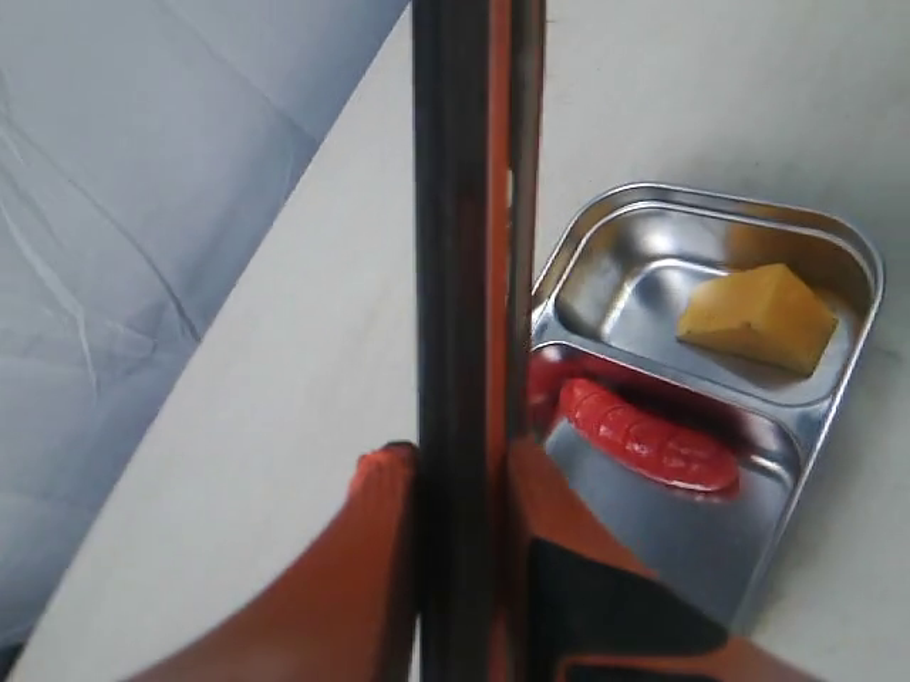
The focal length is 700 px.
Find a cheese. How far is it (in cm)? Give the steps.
Pixel: (759, 313)
Edges: (748, 357), (773, 265)
Span in pixels = √((773 - 748)² + (357 - 265)²) = 95 px
Physical span ≈ 4.8 cm
Depth = focal length · physical span / span in pixels = 700 · 4.8 / 95 = 35.4 cm
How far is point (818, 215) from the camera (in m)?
0.31
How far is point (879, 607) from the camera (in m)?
0.29
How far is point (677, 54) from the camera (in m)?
0.49
